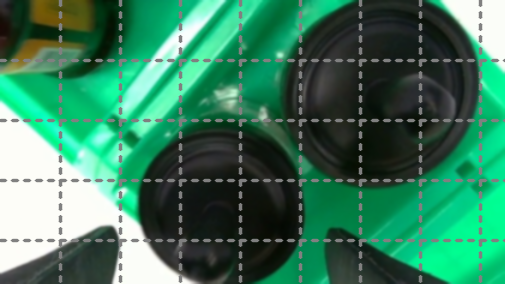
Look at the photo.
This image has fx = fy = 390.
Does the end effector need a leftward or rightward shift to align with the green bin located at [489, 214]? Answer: right
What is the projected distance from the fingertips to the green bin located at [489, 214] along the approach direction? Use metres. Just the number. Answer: 0.06
